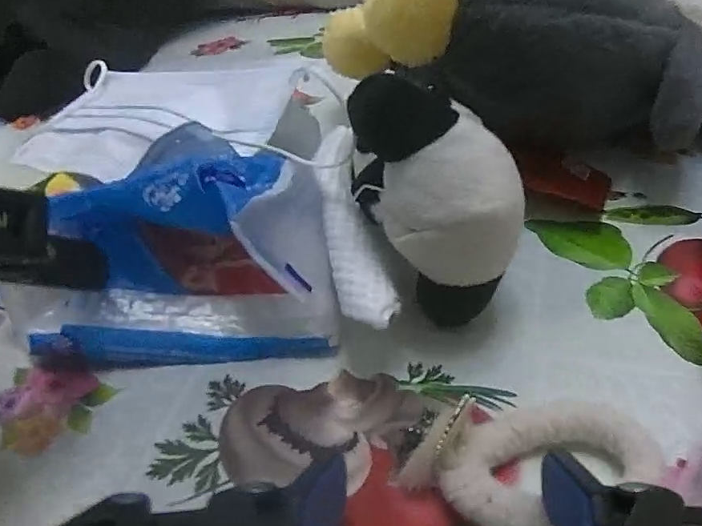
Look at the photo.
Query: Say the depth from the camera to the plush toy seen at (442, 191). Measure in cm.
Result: approximately 19.0 cm
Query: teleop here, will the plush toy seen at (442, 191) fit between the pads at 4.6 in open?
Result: yep
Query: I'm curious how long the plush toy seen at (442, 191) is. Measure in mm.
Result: approximately 86 mm
